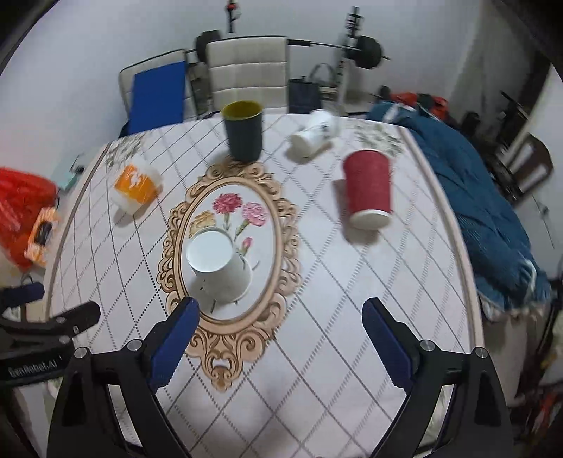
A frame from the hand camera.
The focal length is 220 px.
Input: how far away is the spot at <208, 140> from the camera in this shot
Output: 38.9 cm
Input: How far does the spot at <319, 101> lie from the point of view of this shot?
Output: 143.5 cm
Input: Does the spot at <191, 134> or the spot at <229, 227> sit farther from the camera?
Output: The spot at <191, 134>
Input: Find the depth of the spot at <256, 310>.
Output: 24.9 cm
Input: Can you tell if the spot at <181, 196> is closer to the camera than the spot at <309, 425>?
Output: No
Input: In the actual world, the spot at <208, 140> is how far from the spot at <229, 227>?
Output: 21.6 cm
